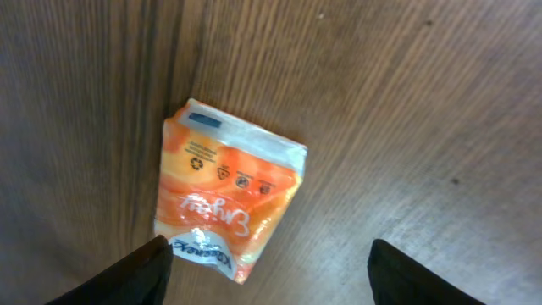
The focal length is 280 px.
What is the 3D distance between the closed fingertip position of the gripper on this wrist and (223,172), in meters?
0.034

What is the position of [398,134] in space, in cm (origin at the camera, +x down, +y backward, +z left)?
(-0.7, -10.7, -5.1)

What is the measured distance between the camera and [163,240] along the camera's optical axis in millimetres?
91

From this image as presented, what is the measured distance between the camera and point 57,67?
0.401 feet

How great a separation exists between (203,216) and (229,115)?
0.044 meters

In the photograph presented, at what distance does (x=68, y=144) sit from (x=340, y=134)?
14.2 centimetres

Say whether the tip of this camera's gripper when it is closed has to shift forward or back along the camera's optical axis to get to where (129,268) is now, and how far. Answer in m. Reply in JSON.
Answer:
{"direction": "back", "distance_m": 0.025}

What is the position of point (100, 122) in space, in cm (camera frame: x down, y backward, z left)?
(-1.4, -13.4, 8.3)

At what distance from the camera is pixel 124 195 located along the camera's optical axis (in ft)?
0.525

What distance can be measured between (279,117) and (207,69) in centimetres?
3.5

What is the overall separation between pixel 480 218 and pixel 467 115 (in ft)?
0.172

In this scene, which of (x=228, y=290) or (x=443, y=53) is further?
(x=228, y=290)

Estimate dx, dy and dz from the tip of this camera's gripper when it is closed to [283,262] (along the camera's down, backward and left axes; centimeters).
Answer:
(3.1, -6.9, -0.9)

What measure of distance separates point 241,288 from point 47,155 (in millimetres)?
145

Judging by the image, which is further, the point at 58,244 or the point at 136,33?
the point at 58,244

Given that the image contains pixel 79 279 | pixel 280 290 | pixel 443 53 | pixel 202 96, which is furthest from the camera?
pixel 79 279

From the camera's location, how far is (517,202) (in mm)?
113

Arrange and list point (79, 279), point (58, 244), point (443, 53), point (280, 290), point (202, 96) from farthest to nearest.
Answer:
1. point (79, 279)
2. point (58, 244)
3. point (280, 290)
4. point (202, 96)
5. point (443, 53)

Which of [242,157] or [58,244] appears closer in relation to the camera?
[242,157]

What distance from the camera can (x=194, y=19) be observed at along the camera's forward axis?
9.9 centimetres

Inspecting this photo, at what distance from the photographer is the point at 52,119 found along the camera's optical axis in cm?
14.0

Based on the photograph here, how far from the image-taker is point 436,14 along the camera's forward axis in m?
0.084

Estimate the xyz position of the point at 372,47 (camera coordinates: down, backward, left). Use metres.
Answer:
(-0.035, -0.093, -0.035)

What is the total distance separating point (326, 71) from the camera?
10.0 centimetres

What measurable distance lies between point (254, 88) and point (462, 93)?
7.5cm

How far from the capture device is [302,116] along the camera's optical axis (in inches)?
4.38

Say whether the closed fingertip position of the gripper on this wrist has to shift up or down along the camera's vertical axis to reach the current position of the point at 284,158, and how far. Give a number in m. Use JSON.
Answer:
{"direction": "up", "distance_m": 0.032}
